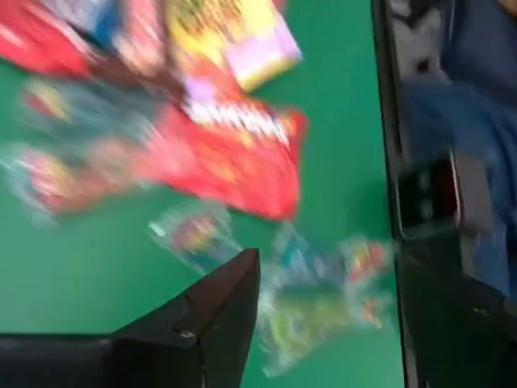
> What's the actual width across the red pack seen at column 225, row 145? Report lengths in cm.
It measures about 8.0 centimeters.
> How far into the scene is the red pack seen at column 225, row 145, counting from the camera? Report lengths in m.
The red pack seen at column 225, row 145 sits about 0.190 meters away.
